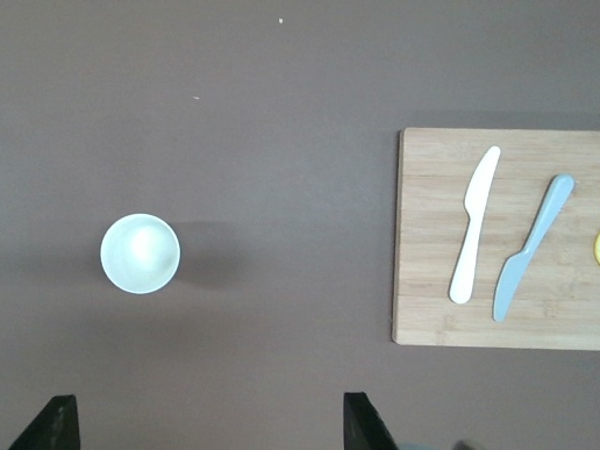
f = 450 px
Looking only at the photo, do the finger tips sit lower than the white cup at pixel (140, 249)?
Yes.
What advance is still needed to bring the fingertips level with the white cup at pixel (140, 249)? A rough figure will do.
346 mm.
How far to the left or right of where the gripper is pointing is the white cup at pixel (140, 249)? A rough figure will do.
Left: 98 mm.
